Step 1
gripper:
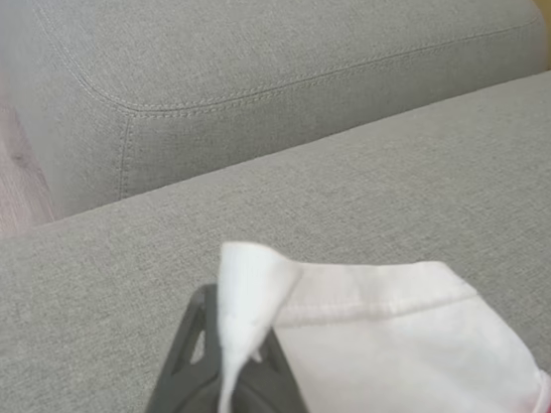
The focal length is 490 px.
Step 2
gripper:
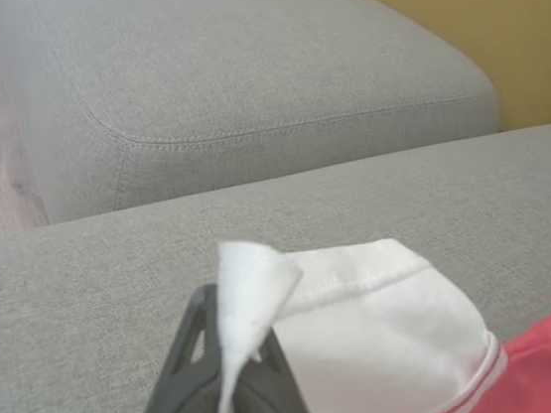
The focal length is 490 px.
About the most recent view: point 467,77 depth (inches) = 26
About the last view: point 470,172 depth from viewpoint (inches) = 16
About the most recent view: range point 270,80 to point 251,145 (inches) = 3
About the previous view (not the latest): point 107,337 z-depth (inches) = 7
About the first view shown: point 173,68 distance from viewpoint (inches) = 16
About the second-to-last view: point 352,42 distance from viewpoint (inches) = 18
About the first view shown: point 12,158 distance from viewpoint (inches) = 31
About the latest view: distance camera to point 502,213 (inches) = 14
